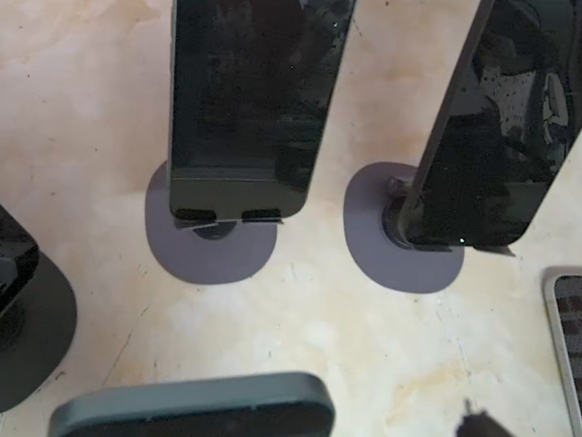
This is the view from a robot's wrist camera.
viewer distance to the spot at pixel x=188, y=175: 228 mm.
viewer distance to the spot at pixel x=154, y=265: 294 mm.
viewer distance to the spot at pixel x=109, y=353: 275 mm.
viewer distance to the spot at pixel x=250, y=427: 128 mm.
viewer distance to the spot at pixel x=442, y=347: 332 mm.
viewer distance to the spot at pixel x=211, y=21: 181 mm.
